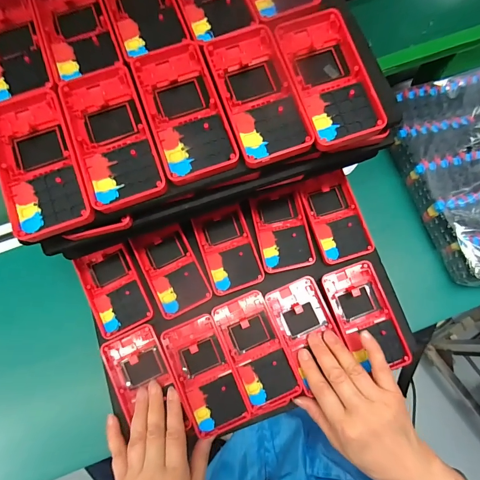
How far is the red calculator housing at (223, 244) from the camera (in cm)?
37.4
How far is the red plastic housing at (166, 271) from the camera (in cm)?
37.1
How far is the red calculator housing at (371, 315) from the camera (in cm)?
35.5
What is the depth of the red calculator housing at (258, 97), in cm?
27.2
